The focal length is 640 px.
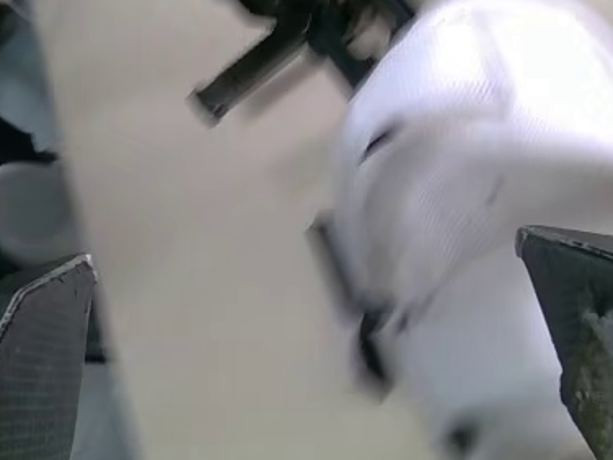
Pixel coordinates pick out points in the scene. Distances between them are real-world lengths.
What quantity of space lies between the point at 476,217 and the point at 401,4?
0.09 meters

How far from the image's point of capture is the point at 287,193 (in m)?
0.24

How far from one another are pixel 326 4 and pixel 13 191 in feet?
0.99

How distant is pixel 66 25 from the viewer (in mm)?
309

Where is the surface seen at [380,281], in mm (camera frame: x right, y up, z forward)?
(18, -13, 157)

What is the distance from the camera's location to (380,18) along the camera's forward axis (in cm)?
20.2

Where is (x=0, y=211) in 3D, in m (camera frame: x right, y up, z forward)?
(-0.201, 0.012, 0.401)

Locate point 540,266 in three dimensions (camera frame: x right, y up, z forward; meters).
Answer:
(0.036, -0.006, 0.101)

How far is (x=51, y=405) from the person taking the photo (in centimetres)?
8.1

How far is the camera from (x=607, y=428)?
0.08 m

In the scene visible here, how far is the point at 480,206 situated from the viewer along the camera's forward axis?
0.460 feet

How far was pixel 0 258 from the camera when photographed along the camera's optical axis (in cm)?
39.3

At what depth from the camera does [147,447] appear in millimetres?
224

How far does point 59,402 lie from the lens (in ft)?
0.28

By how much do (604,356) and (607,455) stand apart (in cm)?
1.3
